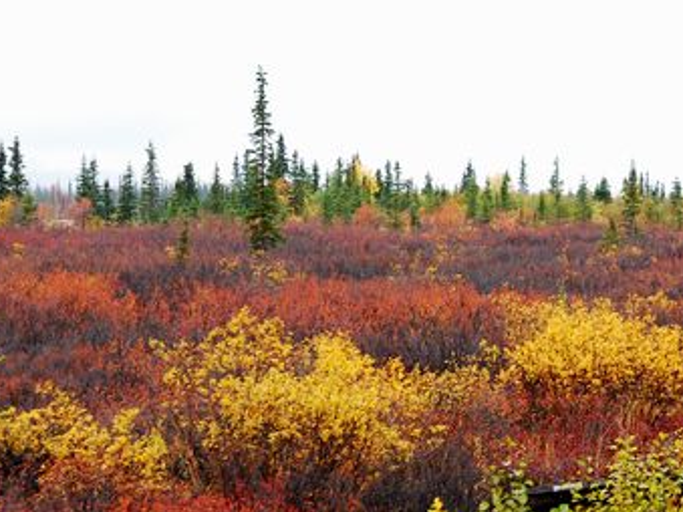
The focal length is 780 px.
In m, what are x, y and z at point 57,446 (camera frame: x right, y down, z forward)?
(-3.08, 2.07, 8.54)

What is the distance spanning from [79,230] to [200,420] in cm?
2726

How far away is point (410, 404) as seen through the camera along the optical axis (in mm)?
10240

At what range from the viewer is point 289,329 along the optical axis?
50.0 feet

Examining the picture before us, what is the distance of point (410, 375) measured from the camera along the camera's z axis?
38.1 ft

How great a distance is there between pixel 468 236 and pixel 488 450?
2771cm

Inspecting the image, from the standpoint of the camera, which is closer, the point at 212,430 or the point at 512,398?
the point at 212,430

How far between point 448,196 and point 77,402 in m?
62.9

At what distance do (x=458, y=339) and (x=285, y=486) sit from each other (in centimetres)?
642

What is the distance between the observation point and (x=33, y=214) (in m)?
56.1

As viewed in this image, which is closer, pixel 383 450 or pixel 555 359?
pixel 383 450

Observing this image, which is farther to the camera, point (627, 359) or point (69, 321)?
point (69, 321)

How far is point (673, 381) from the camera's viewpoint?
11534mm

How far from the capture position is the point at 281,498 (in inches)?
313

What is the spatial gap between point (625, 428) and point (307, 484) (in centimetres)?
458

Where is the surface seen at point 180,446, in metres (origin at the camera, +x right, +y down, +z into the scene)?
(-1.83, 2.18, 8.90)

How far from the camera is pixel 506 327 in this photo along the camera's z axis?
1492 cm

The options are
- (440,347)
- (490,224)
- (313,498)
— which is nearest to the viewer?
(313,498)

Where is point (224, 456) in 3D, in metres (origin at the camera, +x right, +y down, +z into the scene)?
(-1.30, 2.25, 8.69)

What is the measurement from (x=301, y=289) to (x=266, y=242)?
34.8ft

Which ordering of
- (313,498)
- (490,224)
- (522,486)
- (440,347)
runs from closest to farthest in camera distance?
(522,486), (313,498), (440,347), (490,224)

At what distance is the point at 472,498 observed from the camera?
8107 millimetres

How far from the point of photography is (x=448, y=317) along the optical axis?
15740 millimetres
